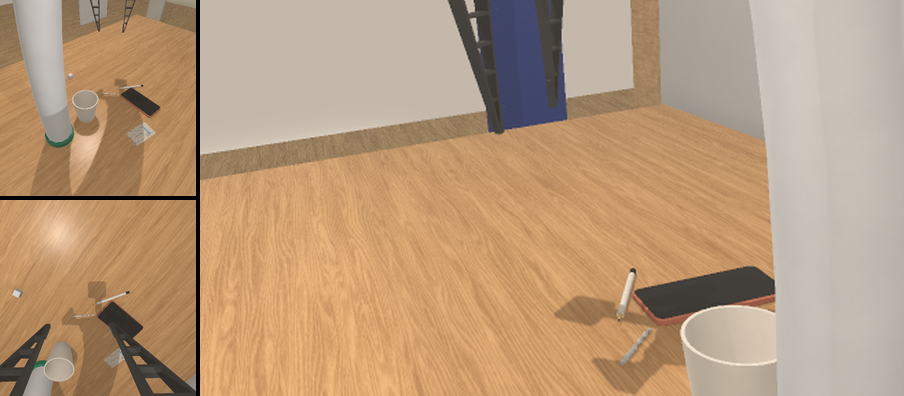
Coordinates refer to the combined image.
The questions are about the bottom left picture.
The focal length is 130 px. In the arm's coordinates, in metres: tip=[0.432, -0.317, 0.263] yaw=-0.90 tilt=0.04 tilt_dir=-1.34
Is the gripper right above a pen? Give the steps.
Pen: pixel (112, 298)
Spot straight below the gripper: (76, 287)
Offset right in the picture ≈ 0.106 m
Offset up in the picture ≈ -0.033 m
Picture right, in the arm's axes = (cos(yaw), sin(yaw)) = (cos(-0.90), sin(-0.90)) = (0.622, -0.783)
Picture up, in the arm's axes = (-sin(yaw), cos(yaw)) = (0.783, 0.622)
Move = offset right · picture right + offset up · picture up = 0.106 · (0.622, -0.783) + (-0.033) · (0.783, 0.622) = (0.040, -0.104) m
New position = tip + move = (0.432, -0.317) + (0.040, -0.104) = (0.472, -0.421) m
Distance to move = √(0.040² + (-0.104)²) = 0.111 m
Lined up (within 0.02 m)? 0.111 ≥ 0.02, so no
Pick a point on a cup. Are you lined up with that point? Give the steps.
Cup: pixel (59, 365)
Spot straight below the gripper: (76, 287)
Offset right in the picture ≈ -0.060 m
Offset up in the picture ≈ -0.243 m
Picture right, in the arm's axes = (cos(yaw), sin(yaw)) = (cos(-0.90), sin(-0.90)) = (0.622, -0.783)
Picture up, in the arm's axes = (-sin(yaw), cos(yaw)) = (0.783, 0.622)
Move = offset right · picture right + offset up · picture up = -0.060 · (0.622, -0.783) + (-0.243) · (0.783, 0.622) = (-0.228, -0.104) m
New position = tip + move = (0.432, -0.317) + (-0.228, -0.104) = (0.204, -0.421) m
Distance to move = √((-0.228)² + (-0.104)²) = 0.251 m
Lined up (within 0.02 m)? 0.251 ≥ 0.02, so no
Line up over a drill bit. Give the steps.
Drill bit: pixel (81, 315)
Spot straight below the gripper: (76, 287)
Offset right in the picture ≈ 0.014 m
Offset up in the picture ≈ -0.089 m
Picture right, in the arm's axes = (cos(yaw), sin(yaw)) = (cos(-0.90), sin(-0.90)) = (0.622, -0.783)
Picture up, in the arm's axes = (-sin(yaw), cos(yaw)) = (0.783, 0.622)
Move = offset right · picture right + offset up · picture up = 0.014 · (0.622, -0.783) + (-0.089) · (0.783, 0.622) = (-0.061, -0.066) m
New position = tip + move = (0.432, -0.317) + (-0.061, -0.066) = (0.371, -0.383) m
Distance to move = √((-0.061)² + (-0.066)²) = 0.090 m
Lined up before moving (within 0.02 m)? 0.090 ≥ 0.02, so no
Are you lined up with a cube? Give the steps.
Cube: pixel (17, 292)
Spot straight below the gripper: (76, 287)
Offset right in the picture ≈ -0.165 m
Offset up in the picture ≈ -0.007 m
Picture right, in the arm's axes = (cos(yaw), sin(yaw)) = (cos(-0.90), sin(-0.90)) = (0.622, -0.783)
Picture up, in the arm's axes = (-sin(yaw), cos(yaw)) = (0.783, 0.622)
Move = offset right · picture right + offset up · picture up = -0.165 · (0.622, -0.783) + (-0.007) · (0.783, 0.622) = (-0.108, 0.125) m
New position = tip + move = (0.432, -0.317) + (-0.108, 0.125) = (0.324, -0.192) m
Distance to move = √((-0.108)² + 0.125²) = 0.165 m
Lined up (within 0.02 m)? 0.165 ≥ 0.02, so no
